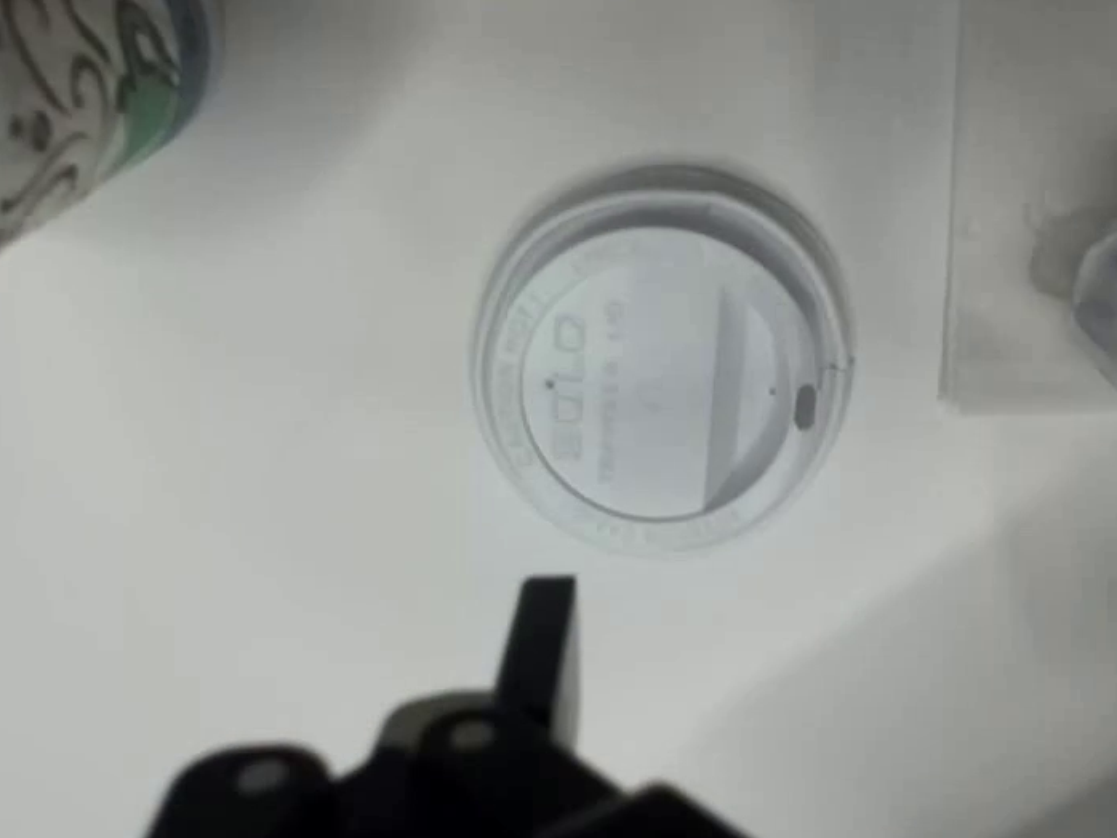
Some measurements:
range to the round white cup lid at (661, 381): 26.9 cm
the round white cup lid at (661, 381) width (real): 8.9 cm
